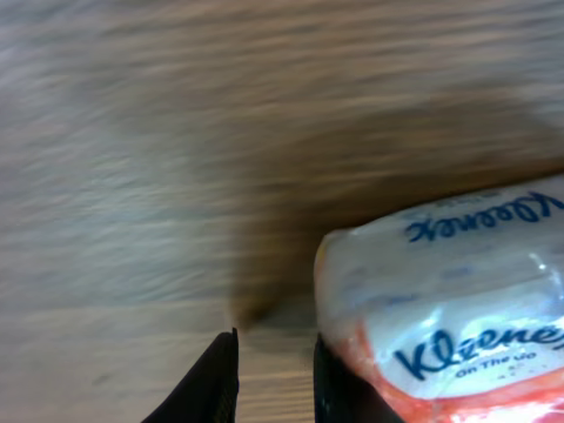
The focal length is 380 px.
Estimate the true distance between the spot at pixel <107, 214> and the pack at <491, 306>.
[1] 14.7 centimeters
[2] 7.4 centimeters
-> 2
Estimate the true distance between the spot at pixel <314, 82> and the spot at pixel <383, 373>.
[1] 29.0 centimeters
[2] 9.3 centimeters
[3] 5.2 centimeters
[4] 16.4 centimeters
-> 3
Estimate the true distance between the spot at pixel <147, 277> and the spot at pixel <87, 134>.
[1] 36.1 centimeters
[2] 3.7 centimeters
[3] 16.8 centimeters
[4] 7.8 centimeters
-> 2
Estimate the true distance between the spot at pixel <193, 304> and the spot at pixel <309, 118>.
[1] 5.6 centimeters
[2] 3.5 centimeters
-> 1
